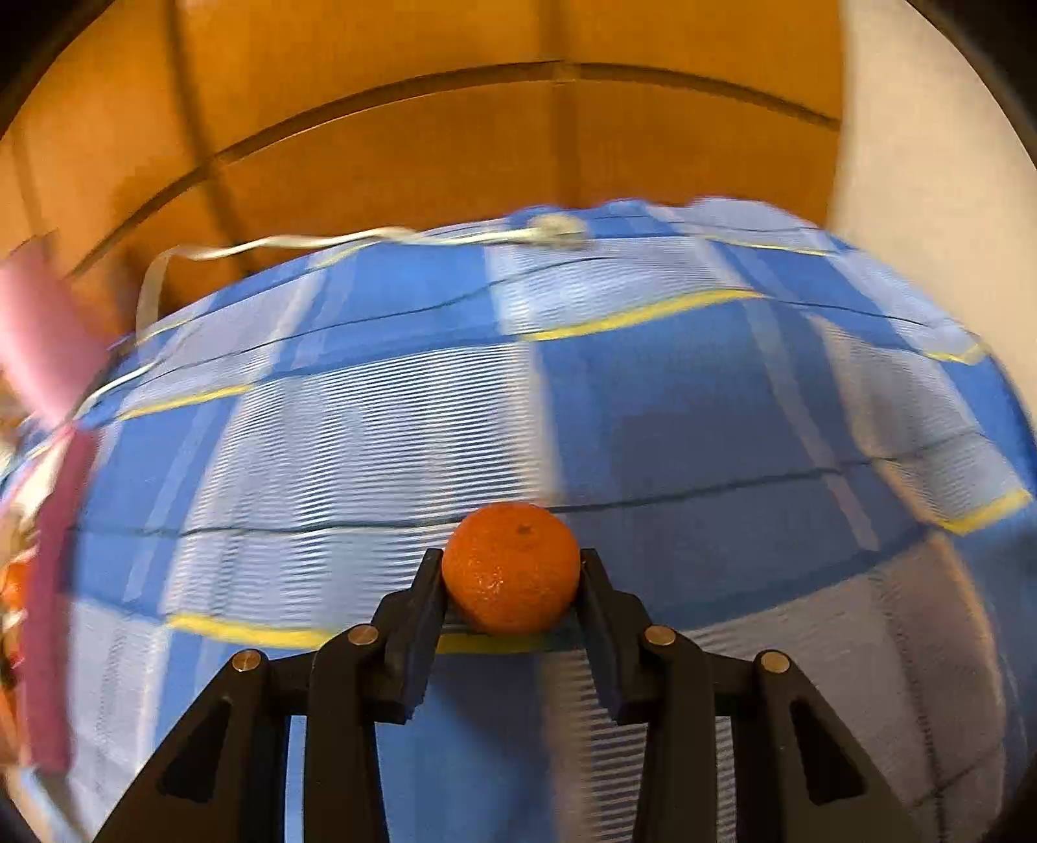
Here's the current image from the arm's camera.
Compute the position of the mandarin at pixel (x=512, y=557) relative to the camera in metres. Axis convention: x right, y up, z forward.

[0.001, -0.026, 0.096]

